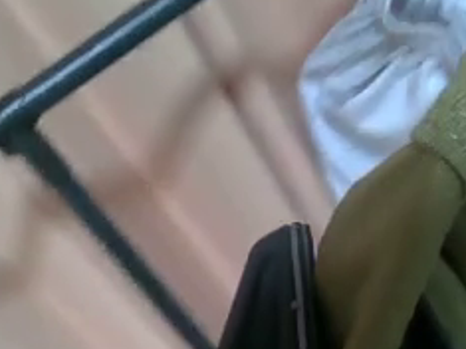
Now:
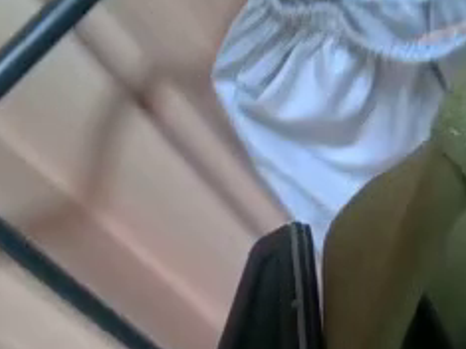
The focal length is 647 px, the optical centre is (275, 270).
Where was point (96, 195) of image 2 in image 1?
[163, 173]
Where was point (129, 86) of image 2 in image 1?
[220, 73]
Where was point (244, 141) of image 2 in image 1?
[318, 144]
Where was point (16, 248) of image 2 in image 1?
[88, 210]
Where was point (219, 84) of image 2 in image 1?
[305, 84]
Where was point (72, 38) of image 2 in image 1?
[175, 17]
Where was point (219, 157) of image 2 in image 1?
[292, 157]
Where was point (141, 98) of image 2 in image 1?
[228, 86]
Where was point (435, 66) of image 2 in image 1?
out of view
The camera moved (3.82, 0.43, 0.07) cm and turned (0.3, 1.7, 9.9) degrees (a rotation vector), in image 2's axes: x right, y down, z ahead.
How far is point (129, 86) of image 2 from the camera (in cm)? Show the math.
In image 1: (220, 73)
Lens distortion: small
Corrected for the turn = (220, 73) rotated by (-0.3, -1.7, -9.9) degrees = (168, 90)
Shift in x = 168 - 129 = 39 px
Pixels from centre = 168 - 275 = -107 px
Depth = (focal length * move right - pixels from centre * move ahead) / shift = (647 * 3.82 - (-107) * 0.07) / 39 = (2471.54 - (-7.49)) / 39 = 2479.03 / 39 = 63.6 cm
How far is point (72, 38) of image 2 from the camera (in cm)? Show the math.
In image 1: (175, 17)
Lens distortion: small
Corrected for the turn = (175, 17) rotated by (-0.3, -1.7, -9.9) degrees = (114, 42)
Shift in x = 114 - 72 = 42 px
Pixels from centre = 114 - 275 = -161 px
Depth = (focal length * move right - pixels from centre * move ahead) / shift = (647 * 3.82 - (-161) * 0.07) / 42 = (2471.54 - (-11.27)) / 42 = 2482.81 / 42 = 59.1 cm
